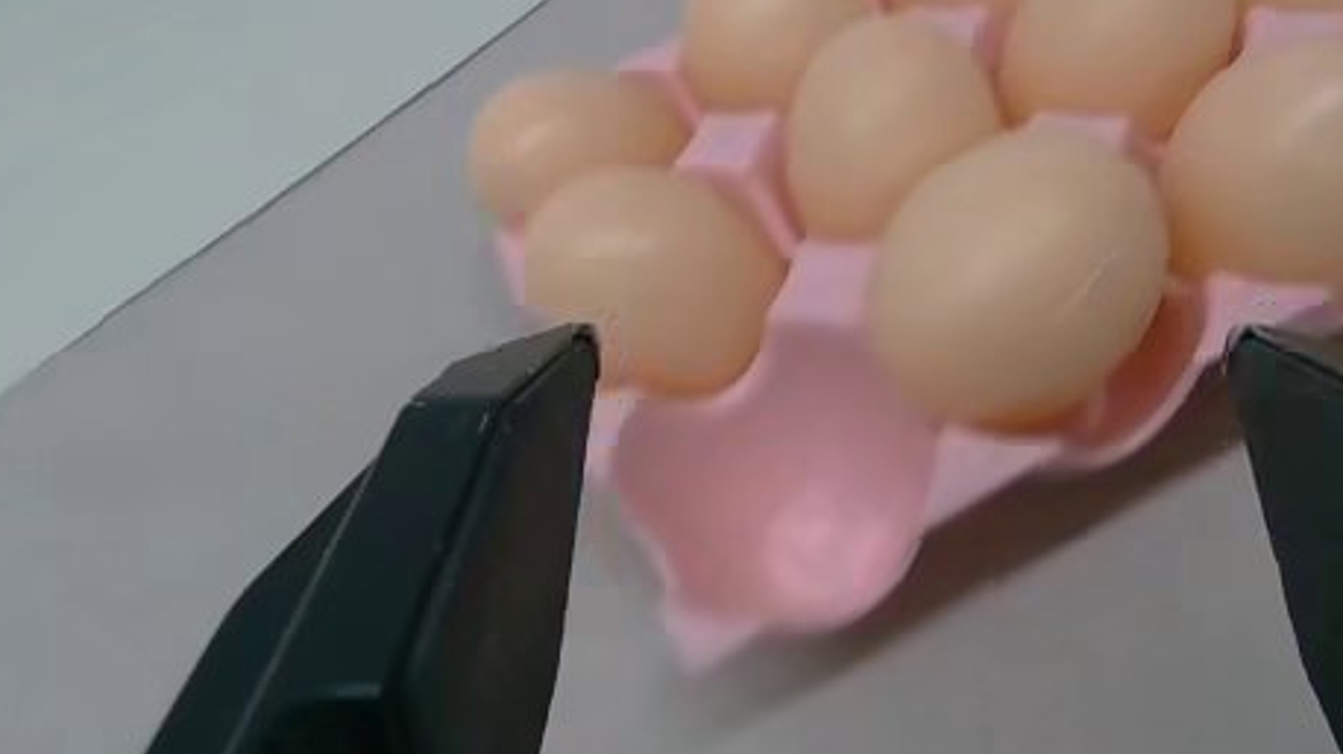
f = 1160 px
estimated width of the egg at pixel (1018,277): 5 cm
